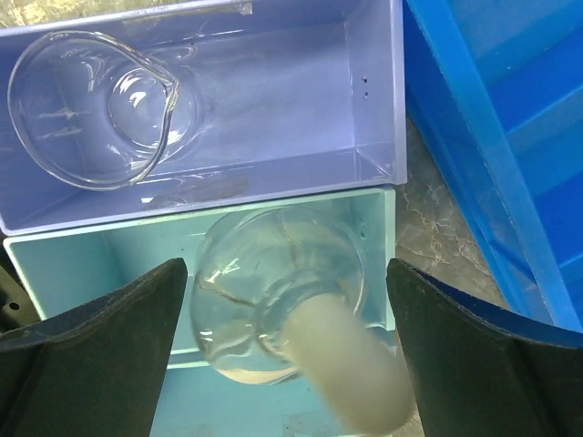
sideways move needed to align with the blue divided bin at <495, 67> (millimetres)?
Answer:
Approximately 116 mm right.
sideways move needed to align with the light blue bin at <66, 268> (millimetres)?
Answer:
Approximately 113 mm left.
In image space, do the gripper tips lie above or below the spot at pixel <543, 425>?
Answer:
In the image, the gripper tips are above the spot at pixel <543, 425>.
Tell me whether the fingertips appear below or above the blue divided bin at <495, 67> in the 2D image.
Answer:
The fingertips appear below the blue divided bin at <495, 67> in the 2D image.
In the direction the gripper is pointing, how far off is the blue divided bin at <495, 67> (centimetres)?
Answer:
Approximately 10.8 cm.
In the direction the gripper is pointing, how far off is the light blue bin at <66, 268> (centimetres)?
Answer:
1.9 cm forward.
